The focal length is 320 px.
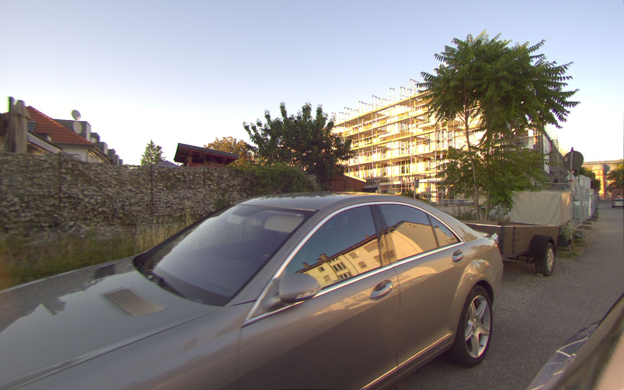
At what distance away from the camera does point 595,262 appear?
280 inches

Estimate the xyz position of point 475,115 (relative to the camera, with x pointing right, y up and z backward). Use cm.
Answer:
(536, 232, -1028)

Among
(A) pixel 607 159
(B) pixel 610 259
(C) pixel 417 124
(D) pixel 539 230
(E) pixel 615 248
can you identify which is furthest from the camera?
(A) pixel 607 159

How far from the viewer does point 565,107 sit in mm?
9713

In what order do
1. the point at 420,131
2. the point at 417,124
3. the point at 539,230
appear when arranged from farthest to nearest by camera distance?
1. the point at 417,124
2. the point at 420,131
3. the point at 539,230

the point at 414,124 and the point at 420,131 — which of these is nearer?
the point at 420,131

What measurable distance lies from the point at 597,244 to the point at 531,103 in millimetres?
4548

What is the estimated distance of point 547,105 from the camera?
372 inches

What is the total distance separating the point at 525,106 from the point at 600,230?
820 centimetres

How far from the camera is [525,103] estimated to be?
942 cm

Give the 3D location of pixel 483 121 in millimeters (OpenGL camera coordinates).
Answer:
(6292, 2421, -11572)

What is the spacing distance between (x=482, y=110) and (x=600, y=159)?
5256cm

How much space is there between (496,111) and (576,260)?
453 cm

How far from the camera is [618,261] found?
7.31m

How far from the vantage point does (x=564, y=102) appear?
9990mm

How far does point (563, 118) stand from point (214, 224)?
12002 mm

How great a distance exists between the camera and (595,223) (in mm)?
16897

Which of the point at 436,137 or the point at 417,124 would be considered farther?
the point at 417,124

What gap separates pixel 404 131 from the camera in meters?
37.6

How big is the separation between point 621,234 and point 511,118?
643 centimetres

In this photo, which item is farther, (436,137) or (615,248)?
(436,137)

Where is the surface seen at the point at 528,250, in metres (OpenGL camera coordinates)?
(4.04, -1.04, -5.92)

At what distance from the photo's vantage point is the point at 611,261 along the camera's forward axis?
7.28 metres
